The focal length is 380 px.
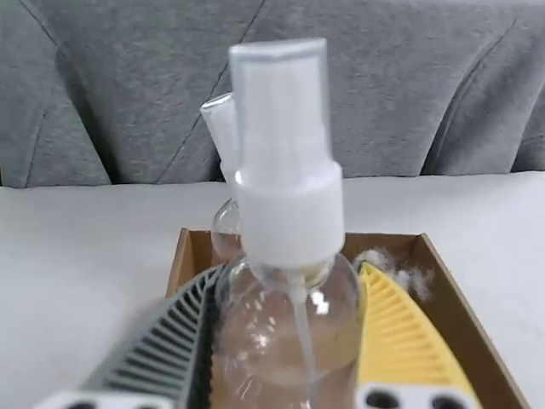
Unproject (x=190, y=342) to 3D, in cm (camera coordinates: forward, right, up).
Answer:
(9.3, -2.0, -3.3)

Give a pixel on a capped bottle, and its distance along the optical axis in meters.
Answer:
(281, 214), 0.089 meters

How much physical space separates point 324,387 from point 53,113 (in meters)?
0.401

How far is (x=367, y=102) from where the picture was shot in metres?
0.415

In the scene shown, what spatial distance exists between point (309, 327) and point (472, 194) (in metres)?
0.415

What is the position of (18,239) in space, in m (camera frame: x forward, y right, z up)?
(0.367, -0.243, -0.030)

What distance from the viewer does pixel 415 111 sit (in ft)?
1.404

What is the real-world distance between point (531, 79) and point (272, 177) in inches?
18.36

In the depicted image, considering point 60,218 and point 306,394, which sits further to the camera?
point 60,218

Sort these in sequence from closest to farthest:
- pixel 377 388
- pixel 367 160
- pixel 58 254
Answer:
pixel 377 388
pixel 58 254
pixel 367 160

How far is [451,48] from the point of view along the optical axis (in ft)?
1.310

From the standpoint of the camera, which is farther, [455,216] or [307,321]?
[455,216]

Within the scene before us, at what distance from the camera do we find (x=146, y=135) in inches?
16.43

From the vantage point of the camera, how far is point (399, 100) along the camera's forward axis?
1.381 feet

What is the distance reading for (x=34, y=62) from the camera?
1.186 ft

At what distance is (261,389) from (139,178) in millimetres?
399

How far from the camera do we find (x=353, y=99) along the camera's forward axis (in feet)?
1.342

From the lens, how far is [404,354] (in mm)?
87
